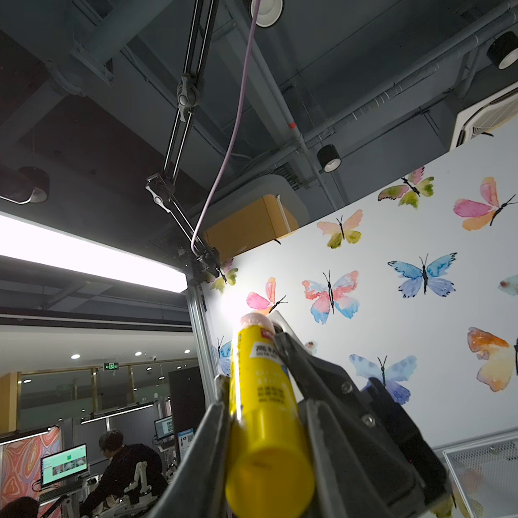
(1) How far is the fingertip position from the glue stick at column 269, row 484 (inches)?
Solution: about 0.9 in
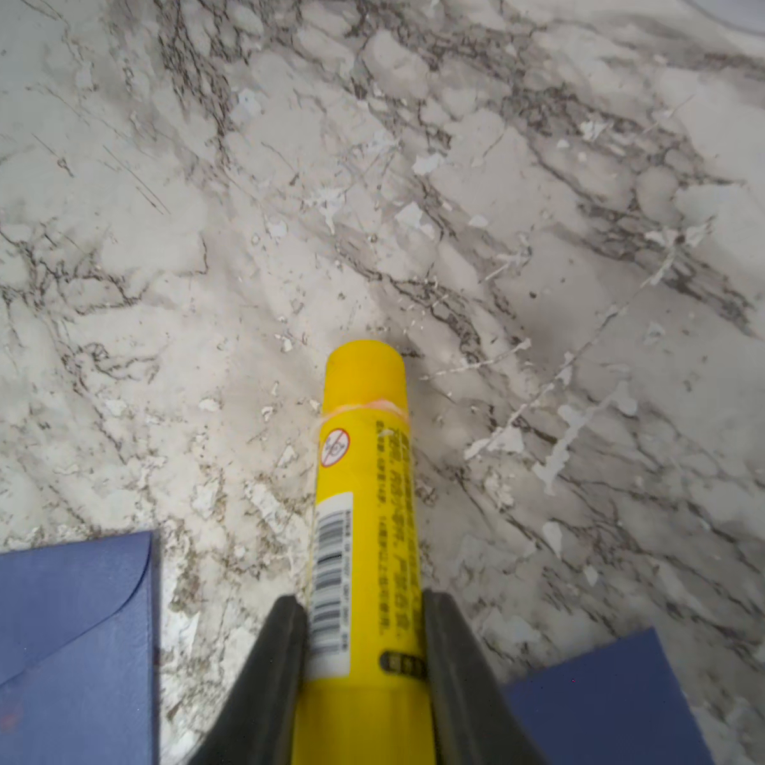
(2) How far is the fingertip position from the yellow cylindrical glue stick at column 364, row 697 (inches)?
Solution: about 1.1 in
